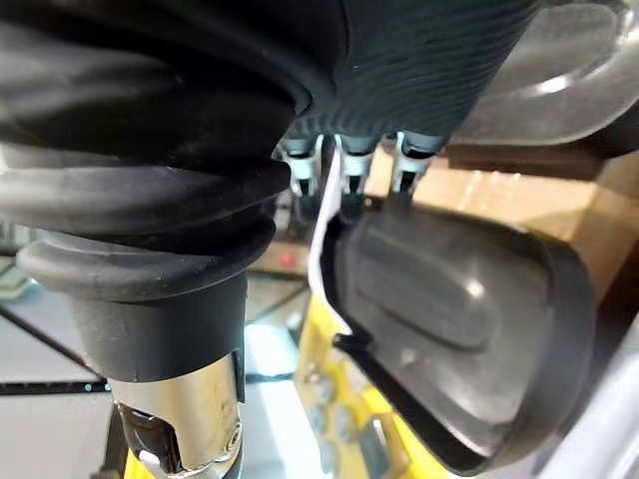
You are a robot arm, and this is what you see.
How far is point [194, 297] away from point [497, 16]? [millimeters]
approx. 85 millimeters
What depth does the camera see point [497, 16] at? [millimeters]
approx. 61 millimeters
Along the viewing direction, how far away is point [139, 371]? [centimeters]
approx. 6.8 centimeters
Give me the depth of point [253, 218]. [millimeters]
approx. 70 millimeters
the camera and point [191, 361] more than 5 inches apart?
no
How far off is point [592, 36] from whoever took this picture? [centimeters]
approx. 13.9 centimeters
